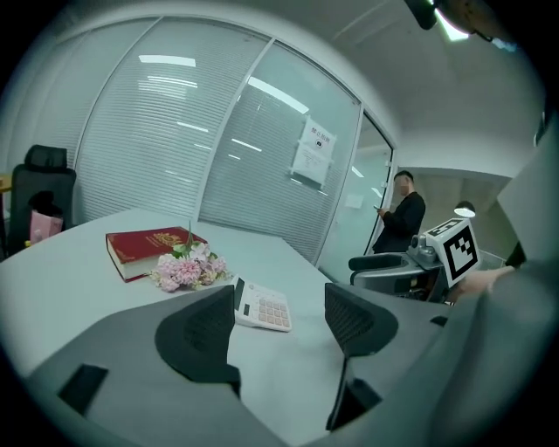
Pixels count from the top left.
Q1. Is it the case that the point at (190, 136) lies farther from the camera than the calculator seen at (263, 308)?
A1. yes

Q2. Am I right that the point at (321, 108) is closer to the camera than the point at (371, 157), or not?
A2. yes

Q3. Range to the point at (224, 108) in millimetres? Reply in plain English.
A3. Around 669 mm.

